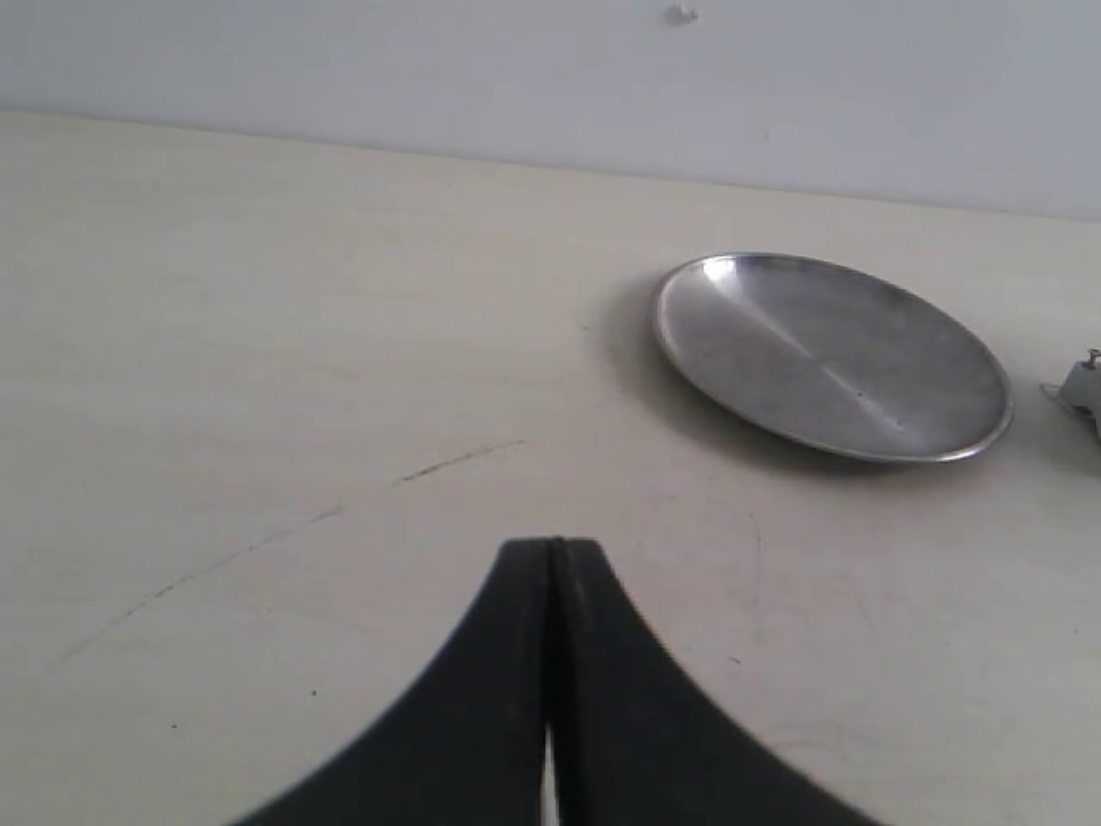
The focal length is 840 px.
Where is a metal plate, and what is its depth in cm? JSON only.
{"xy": [819, 351], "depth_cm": 50.4}
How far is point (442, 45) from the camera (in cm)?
62.7
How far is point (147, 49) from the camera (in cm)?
62.2
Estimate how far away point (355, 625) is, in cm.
31.2
